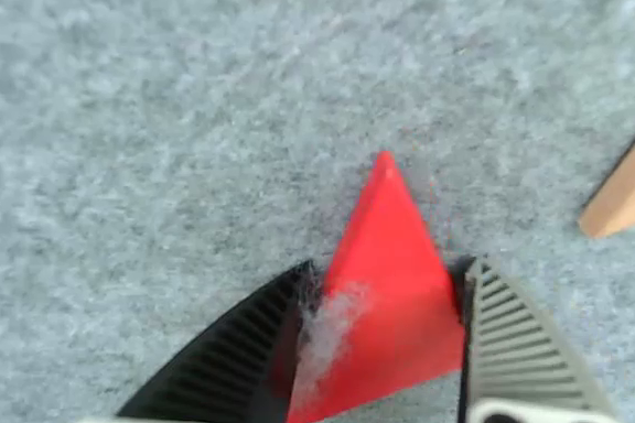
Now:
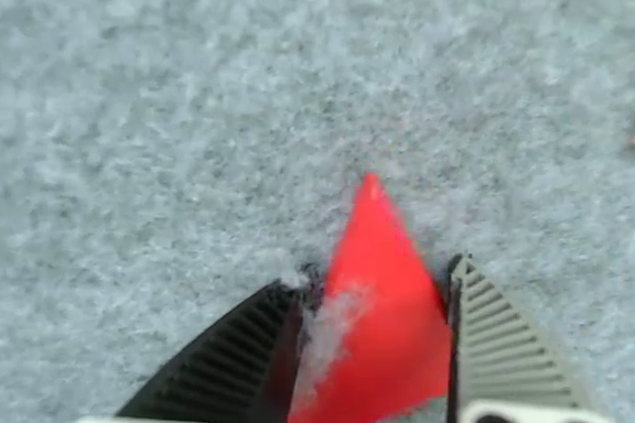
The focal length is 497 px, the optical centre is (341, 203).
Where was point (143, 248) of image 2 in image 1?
[114, 284]
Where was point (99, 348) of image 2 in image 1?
[69, 363]
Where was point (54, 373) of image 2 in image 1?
[25, 382]
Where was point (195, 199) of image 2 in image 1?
[166, 246]
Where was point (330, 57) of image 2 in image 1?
[300, 136]
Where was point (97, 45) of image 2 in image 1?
[77, 114]
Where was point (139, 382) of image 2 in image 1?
[105, 393]
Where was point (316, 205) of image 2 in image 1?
[281, 256]
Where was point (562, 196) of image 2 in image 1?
[510, 260]
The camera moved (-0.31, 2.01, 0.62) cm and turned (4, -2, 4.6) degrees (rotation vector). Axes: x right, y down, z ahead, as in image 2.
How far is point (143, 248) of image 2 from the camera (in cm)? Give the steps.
Same point in image 1: (114, 284)
Lens distortion: small
Corrected for the turn = (114, 284) rotated by (-4, 2, -4.6) degrees = (140, 336)
Shift in y = 336 - 248 = 88 px
Pixels from centre = 336 - 203 = 133 px
Depth = (focal length * move down - pixels from centre * move ahead) / shift = (497 * 2.01 - 133 * 0.62) / 88 = (998.97 - 82.46) / 88 = 916.51 / 88 = 10.4 cm
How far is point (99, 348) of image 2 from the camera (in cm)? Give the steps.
Same point in image 1: (69, 363)
Lens distortion: small
Corrected for the turn = (69, 363) rotated by (-4, 2, -4.6) degrees = (99, 420)
Shift in y = 420 - 348 = 72 px
Pixels from centre = 420 - 203 = 217 px
Depth = (focal length * move down - pixels from centre * move ahead) / shift = (497 * 2.01 - 217 * 0.62) / 72 = (998.97 - 134.54) / 72 = 864.43 / 72 = 12.0 cm
